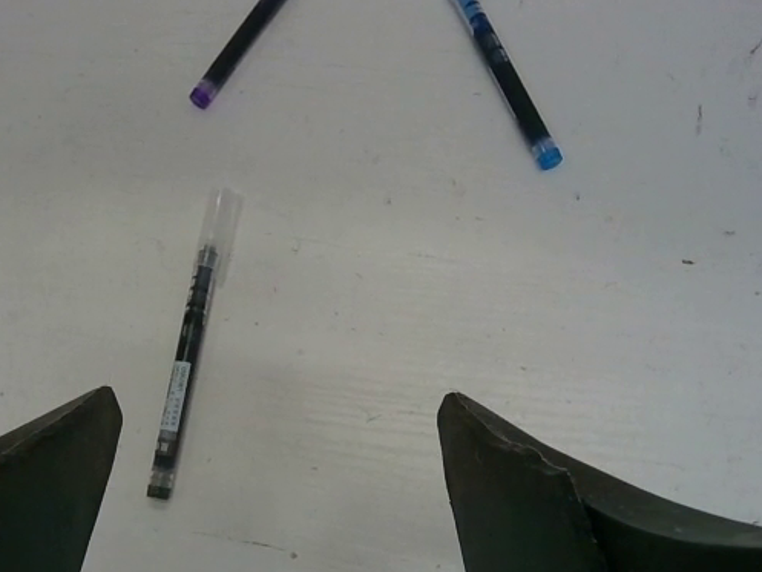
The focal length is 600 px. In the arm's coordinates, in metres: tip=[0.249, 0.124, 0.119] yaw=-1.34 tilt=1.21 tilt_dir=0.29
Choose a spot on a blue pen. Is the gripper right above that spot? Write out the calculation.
Blue pen: pixel (545, 143)
Where the gripper would land: (329, 457)
Offset right in the image ≈ 0.098 m
Offset up in the image ≈ 0.133 m
Image right, in the arm's axes = (cos(yaw), sin(yaw)) = (cos(-1.34), sin(-1.34)) = (0.229, -0.973)
Image up, in the arm's axes = (-sin(yaw), cos(yaw)) = (0.973, 0.229)
Move = offset right · image right + offset up · image up = 0.098 · (0.229, -0.973) + 0.133 · (0.973, 0.229) = (0.152, -0.065) m
New position = tip + move = (0.249, 0.124) + (0.152, -0.065) = (0.401, 0.059) m
Length of the move = √(0.152² + (-0.065)²) = 0.165 m
Lined up (within 0.02 m)? 0.165 ≥ 0.02, so no
